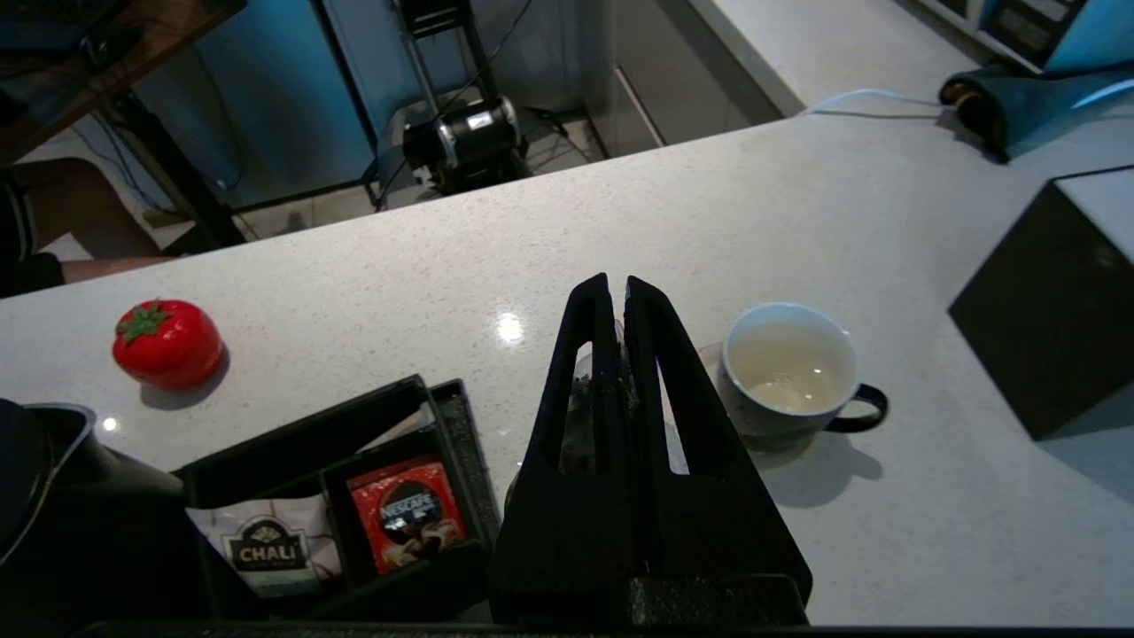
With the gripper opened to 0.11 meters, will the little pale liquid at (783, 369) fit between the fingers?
Yes.

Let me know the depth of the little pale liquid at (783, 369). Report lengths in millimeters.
Around 408 millimeters.

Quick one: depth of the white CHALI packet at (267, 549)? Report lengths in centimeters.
Around 37.7 centimeters.

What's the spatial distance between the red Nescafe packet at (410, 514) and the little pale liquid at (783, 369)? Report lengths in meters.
Around 0.280 meters.

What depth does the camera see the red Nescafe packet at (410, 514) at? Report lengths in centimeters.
Around 40.4 centimeters.

